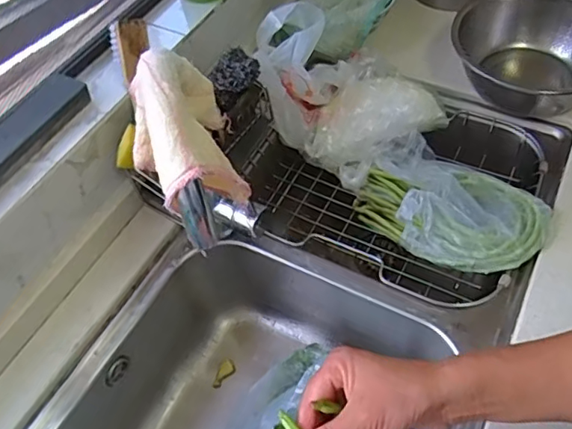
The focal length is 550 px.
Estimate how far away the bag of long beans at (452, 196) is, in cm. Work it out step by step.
Edges: (366, 171), (533, 258)
True span: about 25.8 cm
Apparent span = sqrt((533 - 366)^2 + (258 - 171)^2) = 188 px
Depth = focal length * true span / apparent span = 550 * 25.8 / 188 = 75.5 cm
